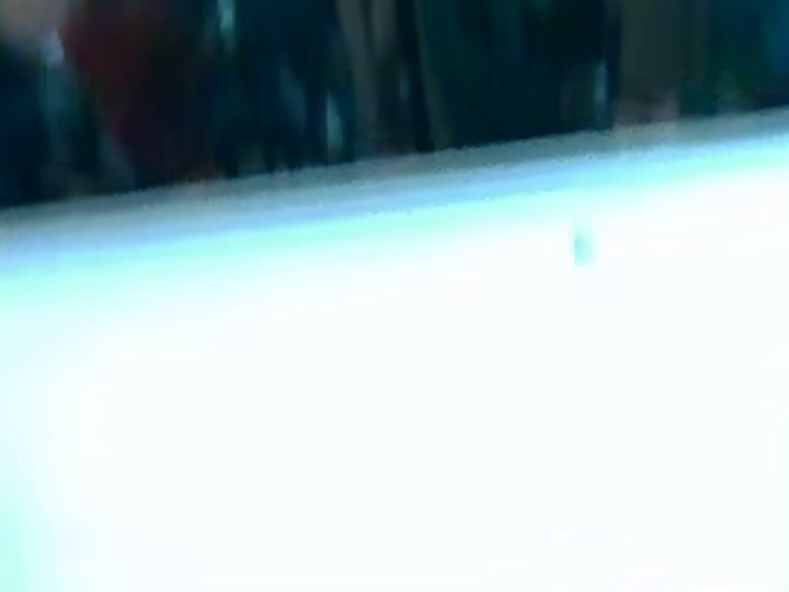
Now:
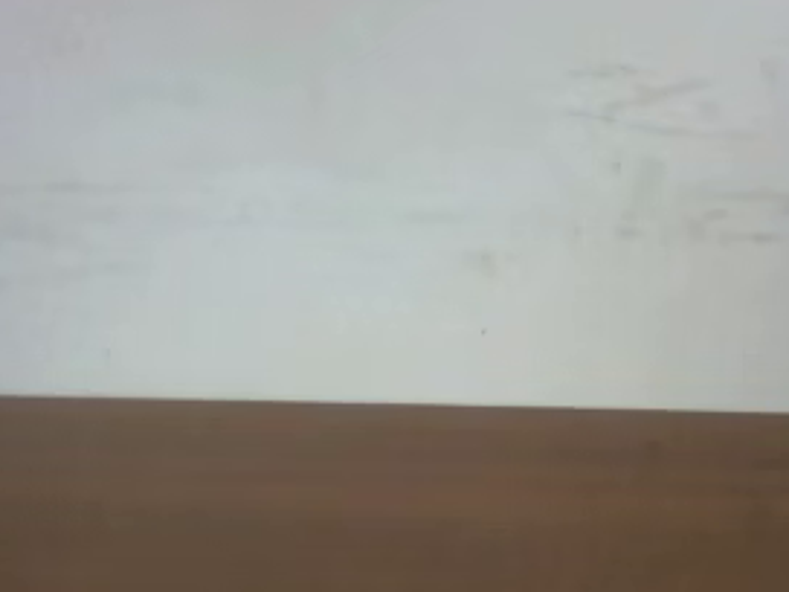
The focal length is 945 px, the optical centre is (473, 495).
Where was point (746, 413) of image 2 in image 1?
out of view
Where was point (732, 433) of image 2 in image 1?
out of view
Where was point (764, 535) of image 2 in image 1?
out of view
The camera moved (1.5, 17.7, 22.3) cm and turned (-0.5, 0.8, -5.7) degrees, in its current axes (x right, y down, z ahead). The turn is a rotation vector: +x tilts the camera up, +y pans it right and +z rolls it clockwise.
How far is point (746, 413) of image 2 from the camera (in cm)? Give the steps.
Same point in image 1: out of view, so can't triangulate
Depth by eye ≈ 61.8 cm
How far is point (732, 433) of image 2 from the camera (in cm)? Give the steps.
Same point in image 1: out of view, so can't triangulate
Depth by eye ≈ 59.1 cm
